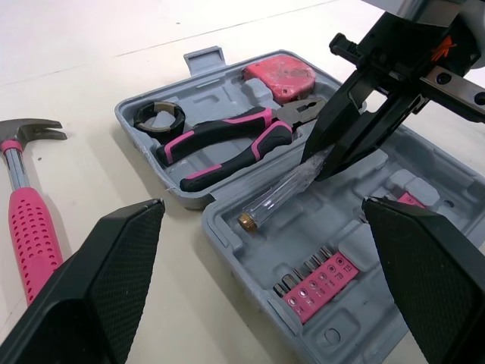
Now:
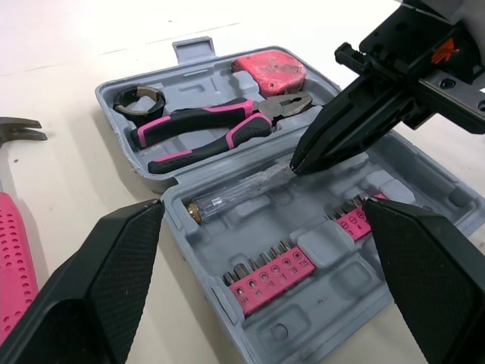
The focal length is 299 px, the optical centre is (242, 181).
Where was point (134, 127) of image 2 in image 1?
[159, 145]
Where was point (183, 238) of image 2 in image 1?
[231, 255]
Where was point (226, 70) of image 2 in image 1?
[236, 78]
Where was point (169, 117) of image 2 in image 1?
[193, 132]
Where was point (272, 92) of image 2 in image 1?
[286, 98]
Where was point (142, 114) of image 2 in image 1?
[164, 131]
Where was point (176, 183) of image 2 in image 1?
[213, 199]
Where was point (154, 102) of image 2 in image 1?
[173, 117]
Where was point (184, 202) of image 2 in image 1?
[224, 218]
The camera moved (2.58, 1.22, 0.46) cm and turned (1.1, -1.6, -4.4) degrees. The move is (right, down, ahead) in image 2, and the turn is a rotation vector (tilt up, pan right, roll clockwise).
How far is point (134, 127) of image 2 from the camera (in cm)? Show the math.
Match in image 1: (159, 145)
Lens distortion: small
Without the rotation = (159, 145) rotated by (-1.1, 1.6, 4.4) degrees = (171, 145)
Parallax in x = 171 - 134 = 37 px
Pixels from centre = 171 - 242 = -71 px
Depth = (focal length * move right - pixels from centre * move ahead) / parallax = (299 * 2.58 - (-71) * 0.46) / 37 = (771.42 - (-32.66)) / 37 = 804.08 / 37 = 21.7 cm
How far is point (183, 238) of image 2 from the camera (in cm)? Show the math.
Match in image 1: (231, 255)
Lens distortion: small
Without the rotation = (231, 255) rotated by (-1.1, 1.6, 4.4) degrees = (233, 260)
Parallax in x = 233 - 183 = 50 px
Pixels from centre = 233 - 242 = -9 px
Depth = (focal length * move right - pixels from centre * move ahead) / parallax = (299 * 2.58 - (-9) * 0.46) / 50 = (771.42 - (-4.14)) / 50 = 775.56 / 50 = 15.5 cm
